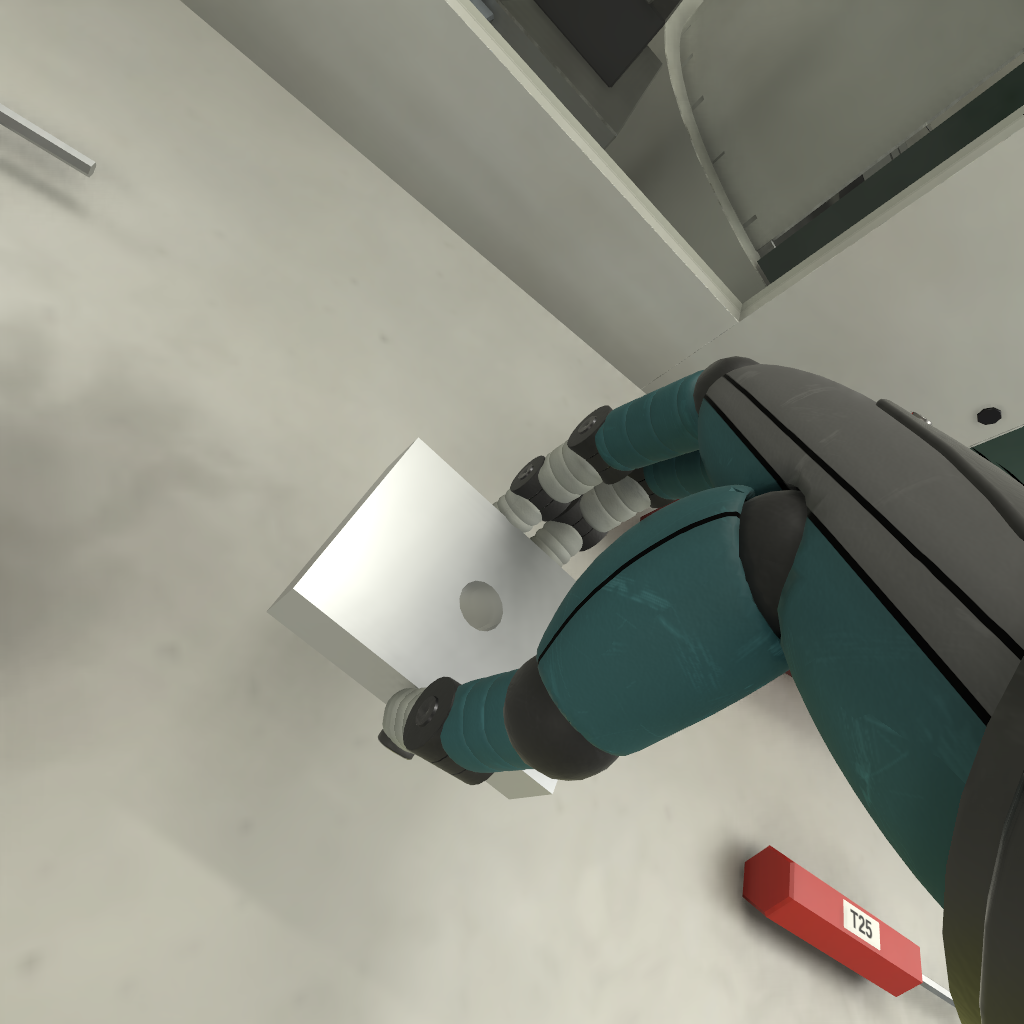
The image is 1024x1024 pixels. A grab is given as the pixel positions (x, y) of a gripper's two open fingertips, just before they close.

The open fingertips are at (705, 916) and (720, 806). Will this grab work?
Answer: No

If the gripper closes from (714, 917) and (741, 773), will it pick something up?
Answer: No

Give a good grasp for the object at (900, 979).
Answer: [[819, 991], [820, 875]]

